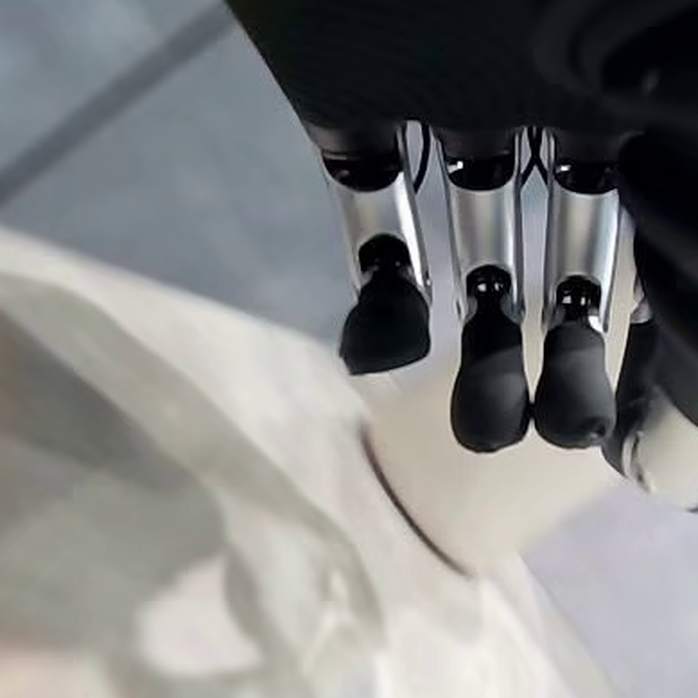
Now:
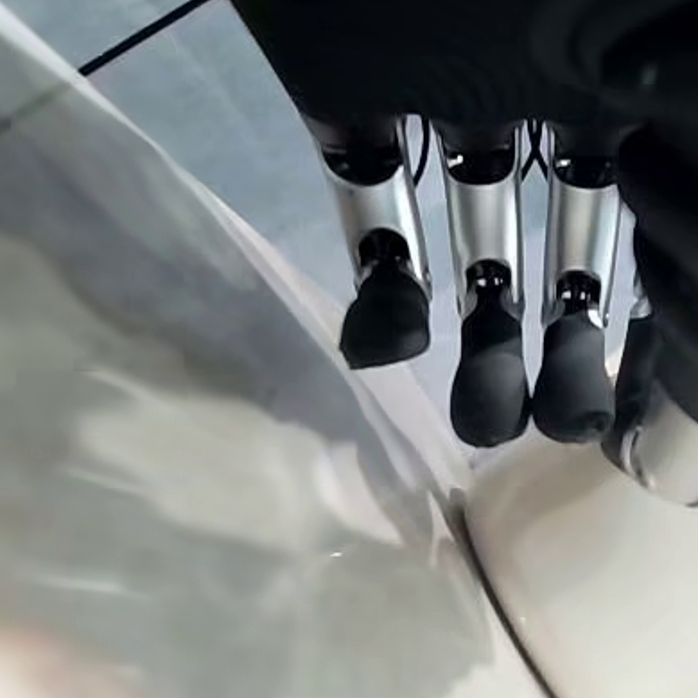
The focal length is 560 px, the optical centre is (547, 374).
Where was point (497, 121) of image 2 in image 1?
on the gripper
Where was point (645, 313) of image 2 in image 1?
on the gripper
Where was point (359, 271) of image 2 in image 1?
on the gripper
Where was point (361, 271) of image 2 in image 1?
on the gripper
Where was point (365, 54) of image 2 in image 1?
on the gripper
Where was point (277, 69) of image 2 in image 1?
on the gripper
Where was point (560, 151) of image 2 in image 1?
on the gripper
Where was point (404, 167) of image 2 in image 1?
on the gripper
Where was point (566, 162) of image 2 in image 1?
on the gripper
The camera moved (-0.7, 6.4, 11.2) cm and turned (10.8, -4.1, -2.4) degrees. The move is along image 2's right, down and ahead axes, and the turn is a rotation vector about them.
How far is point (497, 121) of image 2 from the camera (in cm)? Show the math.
In image 1: it moves with the camera, so can't triangulate
Depth ≈ 7.8 cm
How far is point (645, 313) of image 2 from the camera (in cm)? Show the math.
In image 1: it moves with the camera, so can't triangulate
Depth ≈ 12.1 cm
